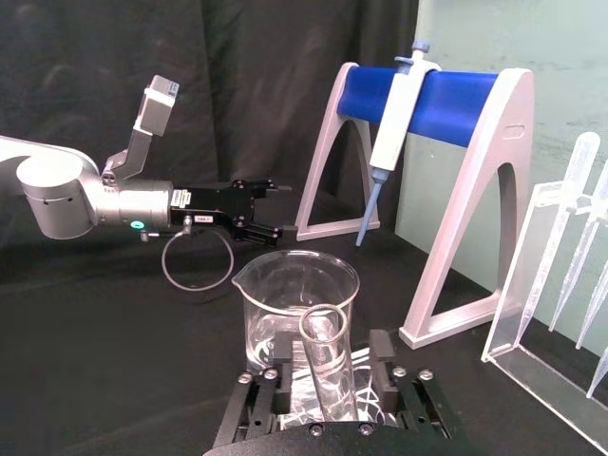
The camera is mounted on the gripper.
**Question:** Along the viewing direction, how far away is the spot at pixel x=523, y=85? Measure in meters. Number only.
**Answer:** 0.32

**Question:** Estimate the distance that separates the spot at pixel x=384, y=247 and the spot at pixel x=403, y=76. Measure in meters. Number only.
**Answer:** 0.29

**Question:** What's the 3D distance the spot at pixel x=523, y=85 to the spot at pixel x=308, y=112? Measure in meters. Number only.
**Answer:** 0.63

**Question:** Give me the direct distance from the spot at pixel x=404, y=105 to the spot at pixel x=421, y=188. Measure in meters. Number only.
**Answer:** 0.61

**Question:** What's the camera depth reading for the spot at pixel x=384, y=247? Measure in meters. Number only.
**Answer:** 0.62

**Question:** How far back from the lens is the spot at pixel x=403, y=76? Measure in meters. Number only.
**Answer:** 0.39

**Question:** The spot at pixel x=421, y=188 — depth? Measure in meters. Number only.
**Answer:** 0.98

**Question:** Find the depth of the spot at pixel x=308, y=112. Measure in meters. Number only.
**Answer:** 0.90

